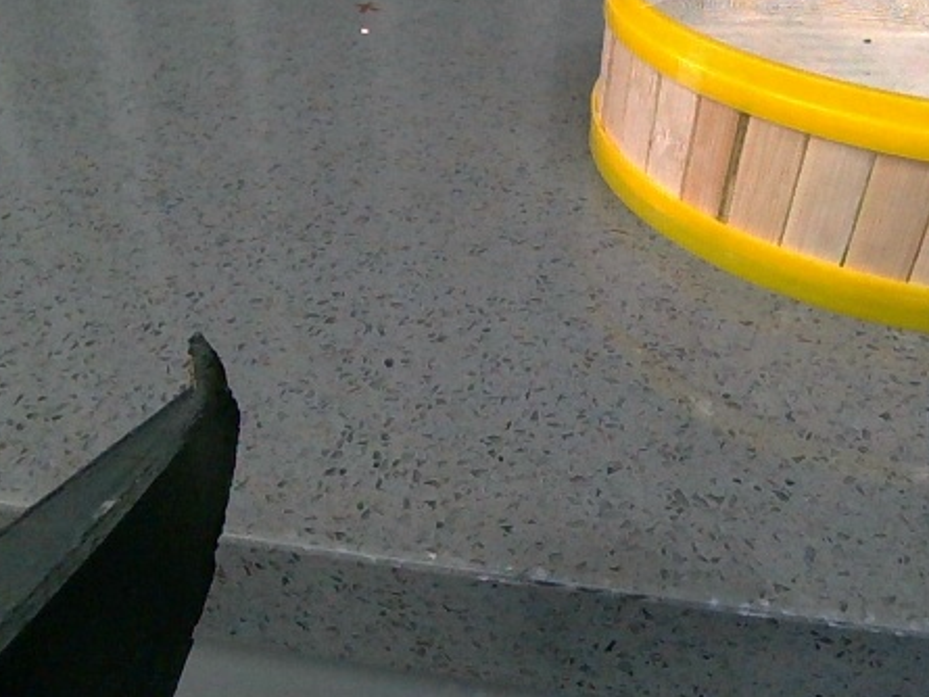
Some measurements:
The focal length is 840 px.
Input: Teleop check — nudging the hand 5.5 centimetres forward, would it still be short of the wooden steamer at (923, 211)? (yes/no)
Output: yes
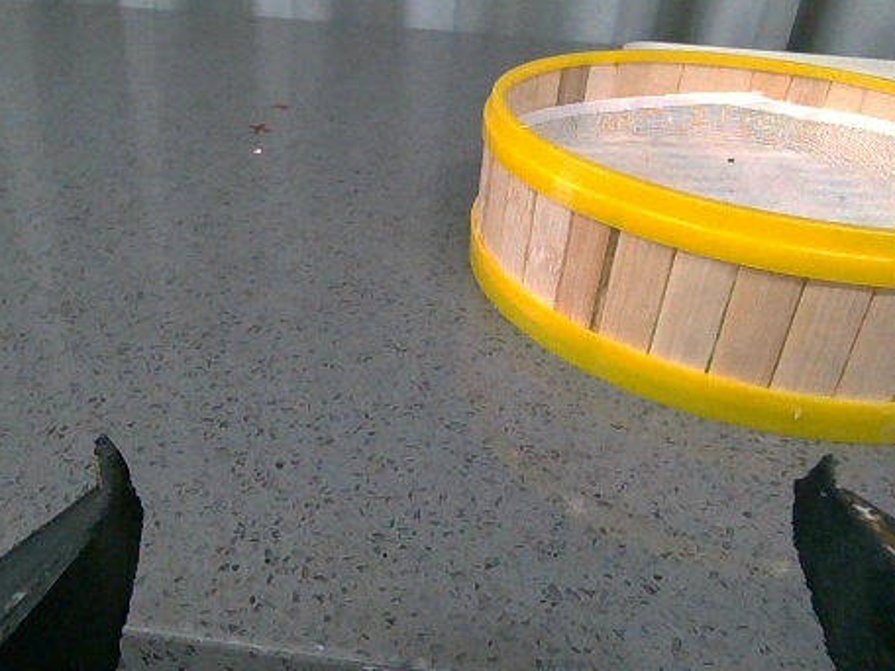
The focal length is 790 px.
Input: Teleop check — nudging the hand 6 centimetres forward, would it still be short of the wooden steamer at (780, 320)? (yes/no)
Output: yes
